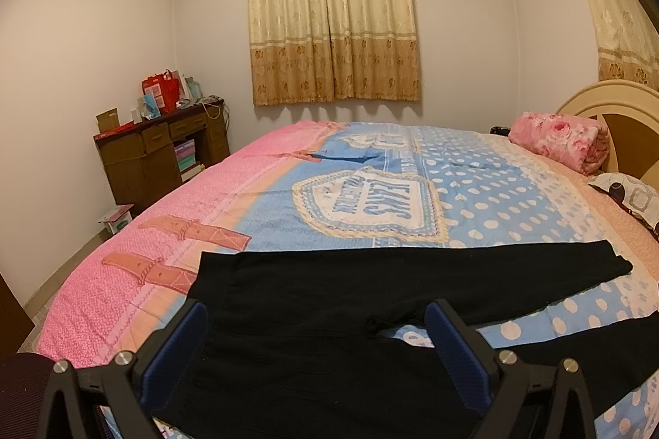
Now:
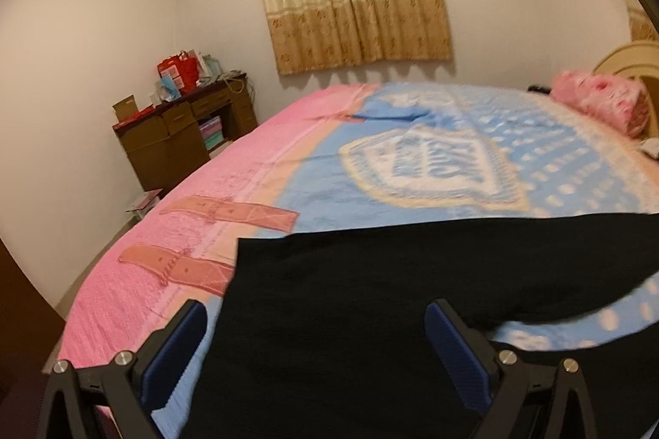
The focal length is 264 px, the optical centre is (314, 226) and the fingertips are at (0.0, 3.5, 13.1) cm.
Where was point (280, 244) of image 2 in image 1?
[234, 259]
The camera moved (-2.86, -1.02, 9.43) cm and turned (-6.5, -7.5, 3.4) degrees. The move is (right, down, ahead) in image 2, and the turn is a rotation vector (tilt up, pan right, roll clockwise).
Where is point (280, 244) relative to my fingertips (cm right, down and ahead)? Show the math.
In image 1: (234, 259)
Lens distortion: too large to triangulate
Depth ≈ 30.7 cm
Right of the camera = (x - centre x) * depth / focal length = (280 - 314) * 30.7 / 264 = -4.0 cm
Down from the camera = (y - centre y) * depth / focal length = (244 - 226) * 30.7 / 264 = 2.1 cm
Offset = (right, down, depth) - fingertips = (-4.0, 2.1, 30.7) - (0.0, 3.5, 13.1) = (-4.0, -1.4, 17.6) cm
Would closing now pinch that exact spot? no
